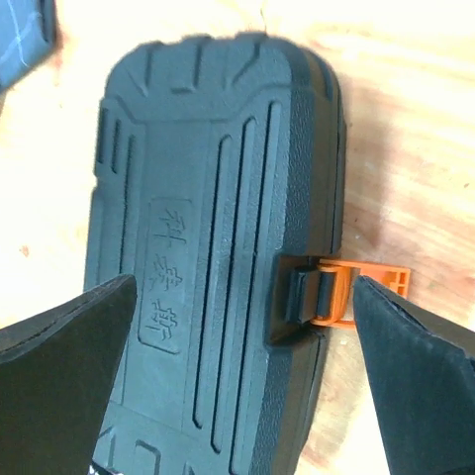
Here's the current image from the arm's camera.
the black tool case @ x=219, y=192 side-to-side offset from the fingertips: 0.5in to the left
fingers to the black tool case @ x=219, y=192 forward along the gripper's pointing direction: 2.1in
